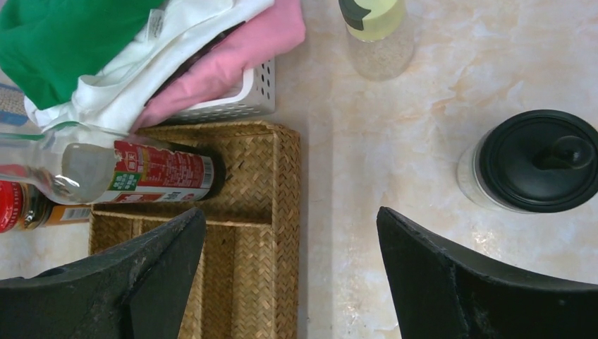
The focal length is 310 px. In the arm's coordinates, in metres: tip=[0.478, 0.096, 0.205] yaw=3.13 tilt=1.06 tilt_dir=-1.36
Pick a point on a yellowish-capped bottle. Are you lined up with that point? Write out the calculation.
Yellowish-capped bottle: pixel (374, 21)
Going straight down, the gripper lands at: (357, 215)
Offset right in the image ~ 0.035 m
Offset up in the image ~ 0.142 m
Image right, in the arm's axes = (cos(yaw), sin(yaw)) = (cos(3.13), sin(3.13)) = (-1.000, 0.012)
Image up, in the arm's axes = (-sin(yaw), cos(yaw)) = (-0.012, -1.000)
Move = offset right * image right + offset up * image up = 0.035 * (-1.000, 0.012) + 0.142 * (-0.012, -1.000) = (-0.037, -0.142) m
Goal = tip + move = (0.478, 0.096) + (-0.037, -0.142) = (0.441, -0.046) m
Distance to move = sqrt((-0.037)**2 + (-0.142)**2) = 0.147 m
Lined up (within 0.02 m)? 0.147 >= 0.02, so no
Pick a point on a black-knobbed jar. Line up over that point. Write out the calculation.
Black-knobbed jar: pixel (540, 161)
Going straight down, the gripper lands at: (357, 215)
Offset right in the image ~ 0.123 m
Offset up in the image ~ 0.028 m
Image right, in the arm's axes = (cos(yaw), sin(yaw)) = (cos(3.13), sin(3.13)) = (-1.000, 0.012)
Image up, in the arm's axes = (-sin(yaw), cos(yaw)) = (-0.012, -1.000)
Move = offset right * image right + offset up * image up = 0.123 * (-1.000, 0.012) + 0.028 * (-0.012, -1.000) = (-0.123, -0.027) m
Goal = tip + move = (0.478, 0.096) + (-0.123, -0.027) = (0.355, 0.069) m
Distance to move = sqrt((-0.123)**2 + (-0.027)**2) = 0.126 m
Lined up already (within 0.02 m)? 0.126 >= 0.02, so no
